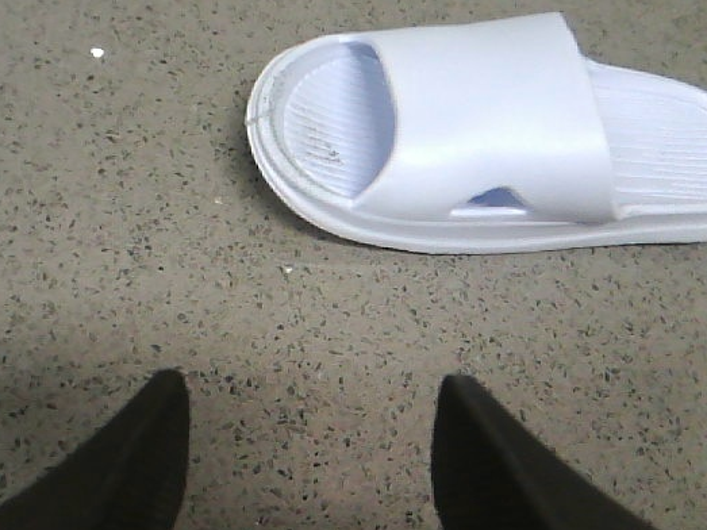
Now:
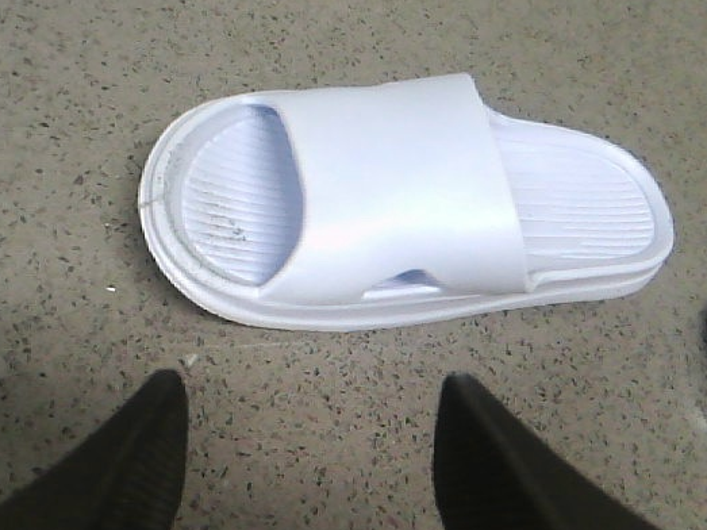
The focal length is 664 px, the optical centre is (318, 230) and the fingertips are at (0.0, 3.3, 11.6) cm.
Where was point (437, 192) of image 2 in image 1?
[525, 115]
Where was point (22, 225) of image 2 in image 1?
[144, 144]
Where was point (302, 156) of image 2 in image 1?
[395, 80]
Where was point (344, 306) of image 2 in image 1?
[432, 222]
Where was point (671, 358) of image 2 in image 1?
out of view
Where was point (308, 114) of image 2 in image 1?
[401, 46]
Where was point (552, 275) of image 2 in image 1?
[641, 208]
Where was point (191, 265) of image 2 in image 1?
[292, 174]
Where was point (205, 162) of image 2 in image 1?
[305, 91]
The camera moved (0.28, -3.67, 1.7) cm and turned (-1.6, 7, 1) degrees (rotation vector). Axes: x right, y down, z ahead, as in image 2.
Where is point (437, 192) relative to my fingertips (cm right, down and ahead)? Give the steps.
In image 1: (525, 115)
Lens distortion: small
Without the rotation = (525, 115) rotated by (1.6, -7, -1) degrees = (438, 97)
Parallax in y = 97 − 192 = -95 px
Pixels from centre = 97 − 230 = -133 px
Depth = (focal length × move down − pixels from centre × move ahead) / parallax = (664 × (-3.67) − (-133) × 1.7) / (-95) = (-2436.88 − (-226.1)) / (-95) = -2210.78 / (-95) = 23.3 cm
Right of the camera = (x − centre x) × depth / focal length = (437 − 318) × 23.3 / 664 = 4.2 cm
Down from the camera = (y − centre y) × depth / focal length = (192 − 230) × 23.3 / 664 = -1.3 cm
Offset = (right, down, depth) − fingertips = (4.2, -1.3, 23.3) − (0.0, 3.3, 11.6) = (4.2, -4.6, 11.7) cm
Between the fingers? no
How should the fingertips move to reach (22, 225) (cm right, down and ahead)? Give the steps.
In image 1: (144, 144)
Lens distortion: small
Without the rotation = (144, 144) rotated by (1.6, -7, -1) degrees = (51, 125)
Parallax in y = 125 − 225 = -100 px
Pixels from centre = 125 − 230 = -105 px
Depth = (focal length × move down − pixels from centre × move ahead) / parallax = (664 × (-3.67) − (-105) × 1.7) / (-100) = (-2436.88 − (-178.5)) / (-100) = -2258.38 / (-100) = 22.6 cm
Right of the camera = (x − centre x) × depth / focal length = (22 − 318) × 22.6 / 664 = -10.1 cm
Down from the camera = (y − centre y) × depth / focal length = (225 − 230) × 22.6 / 664 = -0.2 cm
Offset = (right, down, depth) − fingertips = (-10.1, -0.2, 22.6) − (0.0, 3.3, 11.6) = (-10.1, -3.5, 11.0) cm
Between the fingers? no
